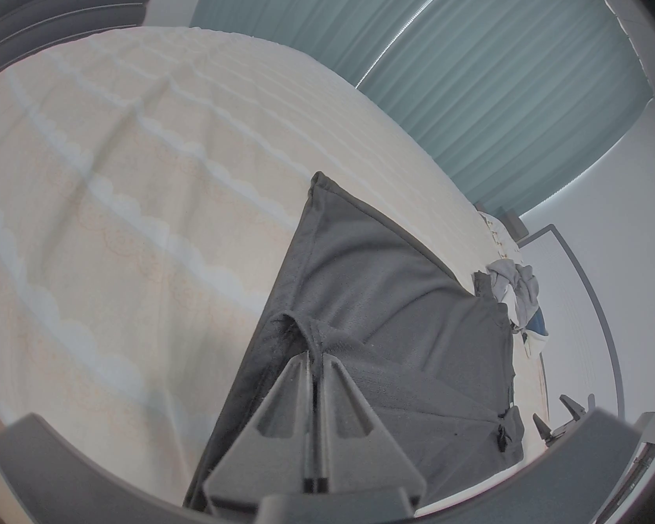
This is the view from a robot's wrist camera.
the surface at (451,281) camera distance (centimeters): 28.2
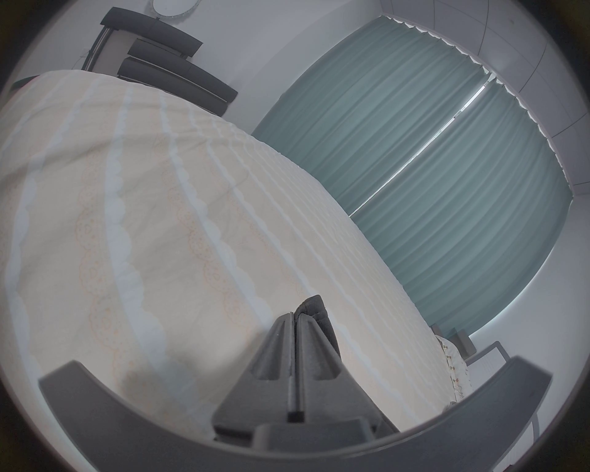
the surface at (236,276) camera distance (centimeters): 12.6
